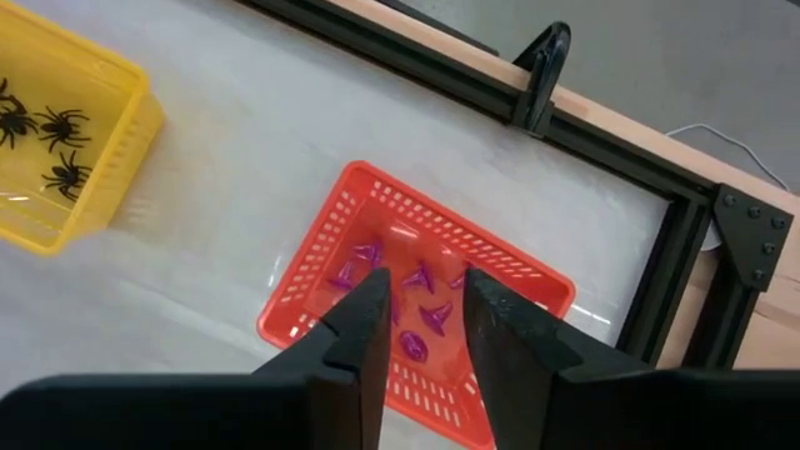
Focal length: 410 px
offset from gripper axis to the tiny purple trinket located at <413, 343>	left: 0.0 centimeters / down: 12.2 centimeters
planar fingertip move to the yellow basket located at <65, 75>	left: 22.8 centimeters / up: 5.4 centimeters
Euclidean distance to the orange basket located at <376, 213> from fingertips	17.6 centimeters
approach-axis distance from fingertips to the yellow basket located at <65, 75>	18.4 centimeters
